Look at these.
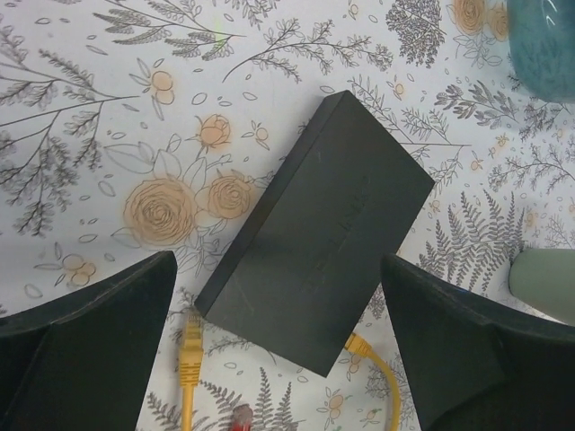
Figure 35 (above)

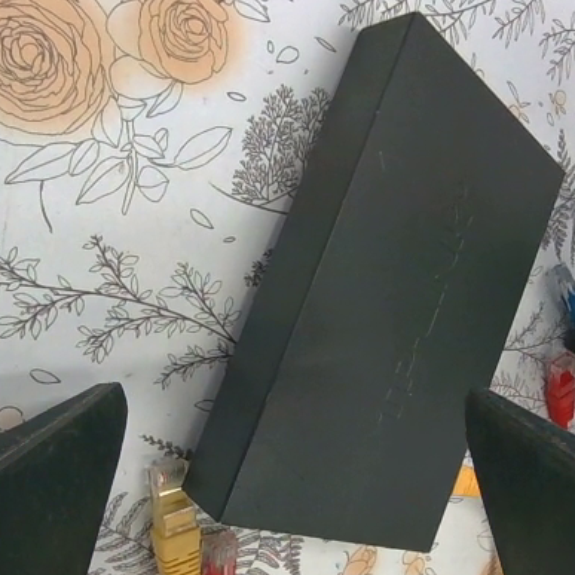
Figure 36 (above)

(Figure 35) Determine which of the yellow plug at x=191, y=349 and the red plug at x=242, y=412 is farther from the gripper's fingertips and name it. the red plug
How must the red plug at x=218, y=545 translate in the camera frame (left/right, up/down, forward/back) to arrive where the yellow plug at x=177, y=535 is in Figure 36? 0.4 inches to the left, 0.4 inches up and 0.8 inches back
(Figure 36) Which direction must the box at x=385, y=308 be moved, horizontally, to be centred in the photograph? left
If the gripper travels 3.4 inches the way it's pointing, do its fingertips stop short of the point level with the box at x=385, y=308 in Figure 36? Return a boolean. false
